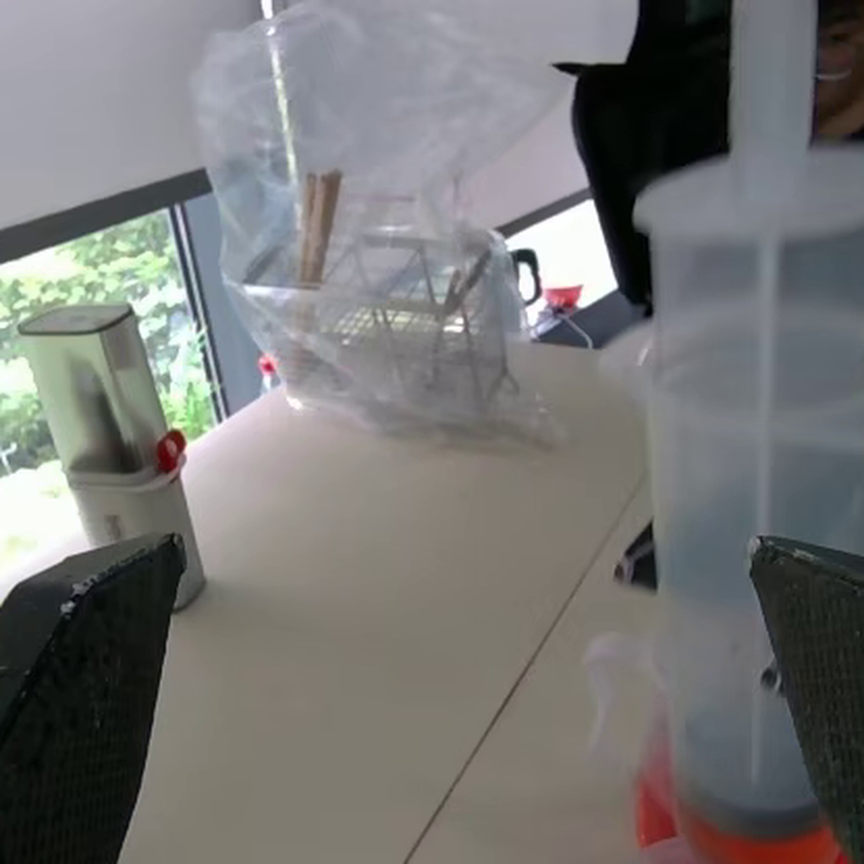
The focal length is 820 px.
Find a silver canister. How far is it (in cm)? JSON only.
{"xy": [88, 362], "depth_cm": 46.7}
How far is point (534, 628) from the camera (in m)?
0.484
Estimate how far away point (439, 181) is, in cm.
59.6
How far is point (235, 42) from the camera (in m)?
0.570
